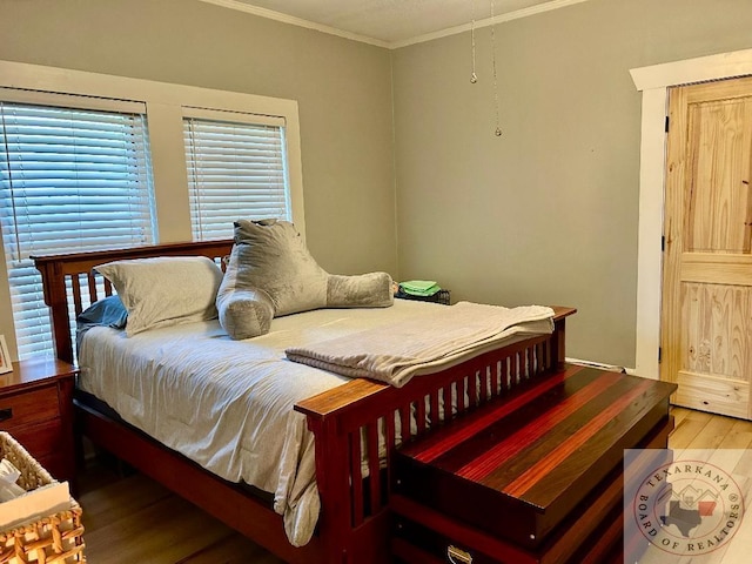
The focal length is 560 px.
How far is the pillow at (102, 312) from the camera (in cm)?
269.9
